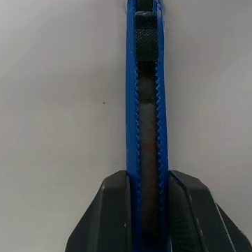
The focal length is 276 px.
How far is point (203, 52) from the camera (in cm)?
10.9
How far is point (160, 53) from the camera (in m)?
0.100
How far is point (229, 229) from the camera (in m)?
0.065
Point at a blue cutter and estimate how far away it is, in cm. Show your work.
Pixel: (146, 133)
Endpoints: (125, 141), (167, 139)
Apparent size = √((167 - 125)² + (141 - 139)²) = 42 px
True size ≈ 1.4 cm
Distance from the camera = focal length × true size / apparent size = 276 × 1.4 / 42 = 9.2 cm
